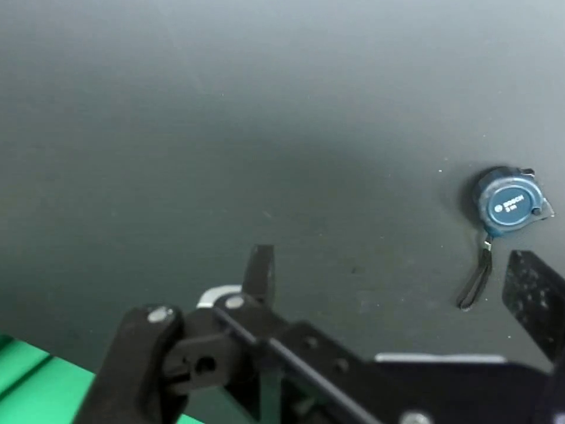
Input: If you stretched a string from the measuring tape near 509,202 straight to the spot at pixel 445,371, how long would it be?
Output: 0.354 metres
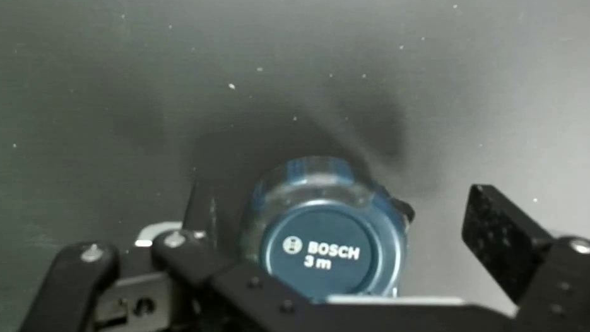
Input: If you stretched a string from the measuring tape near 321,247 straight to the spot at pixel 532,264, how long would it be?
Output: 0.063 metres
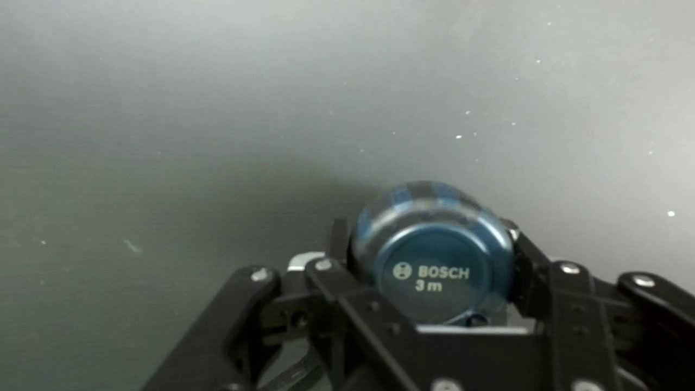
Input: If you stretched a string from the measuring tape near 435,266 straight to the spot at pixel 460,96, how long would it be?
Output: 0.103 metres
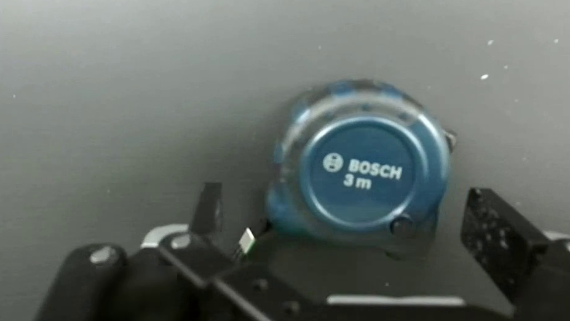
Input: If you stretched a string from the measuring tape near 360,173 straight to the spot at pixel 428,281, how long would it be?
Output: 0.079 metres
